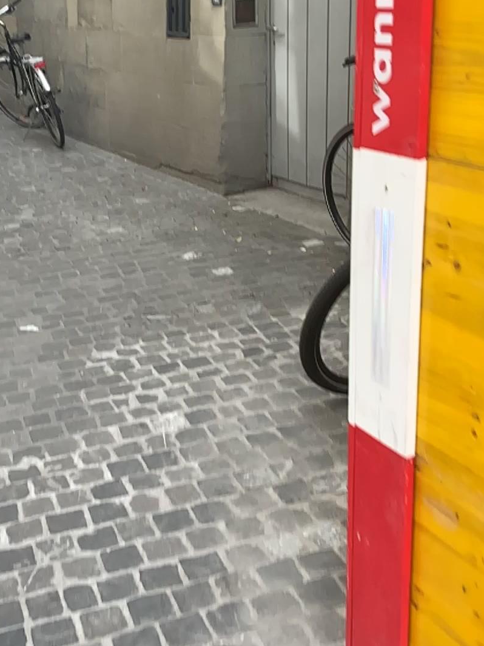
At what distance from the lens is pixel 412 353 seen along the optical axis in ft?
5.18

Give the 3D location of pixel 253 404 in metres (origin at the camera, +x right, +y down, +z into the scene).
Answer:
(0.04, 0.27, 3.29)

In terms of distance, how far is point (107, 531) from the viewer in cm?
260

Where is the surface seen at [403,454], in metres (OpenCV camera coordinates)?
(0.27, 0.22, 1.64)

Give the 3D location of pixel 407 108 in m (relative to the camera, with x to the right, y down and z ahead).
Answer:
(0.24, -0.32, 1.44)

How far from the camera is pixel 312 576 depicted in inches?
94.4

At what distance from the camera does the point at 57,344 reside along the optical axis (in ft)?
12.7

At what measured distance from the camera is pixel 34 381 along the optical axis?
11.6ft

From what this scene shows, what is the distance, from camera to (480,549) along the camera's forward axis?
1532 mm

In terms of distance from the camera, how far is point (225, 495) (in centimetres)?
275

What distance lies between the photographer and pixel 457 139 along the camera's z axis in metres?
1.39

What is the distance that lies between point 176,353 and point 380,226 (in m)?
2.23

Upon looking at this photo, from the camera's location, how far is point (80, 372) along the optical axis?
11.8 ft
